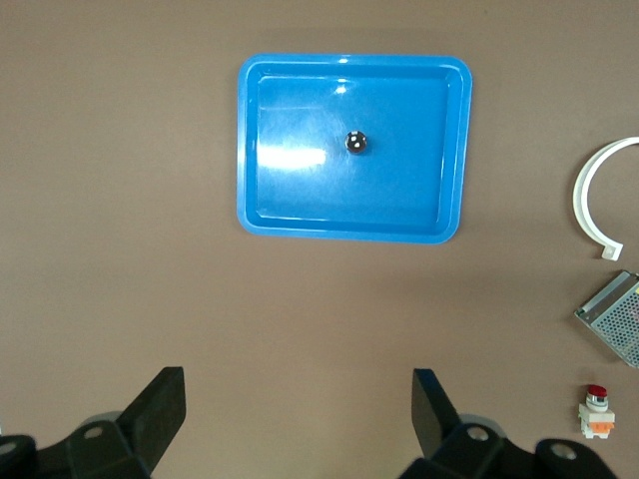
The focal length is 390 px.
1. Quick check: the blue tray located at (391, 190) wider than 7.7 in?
Yes
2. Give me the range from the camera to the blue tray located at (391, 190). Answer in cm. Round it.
Roughly 59 cm
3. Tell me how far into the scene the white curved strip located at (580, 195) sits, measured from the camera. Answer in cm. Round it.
Roughly 56 cm
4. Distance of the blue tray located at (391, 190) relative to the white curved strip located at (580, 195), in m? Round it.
Roughly 0.27 m
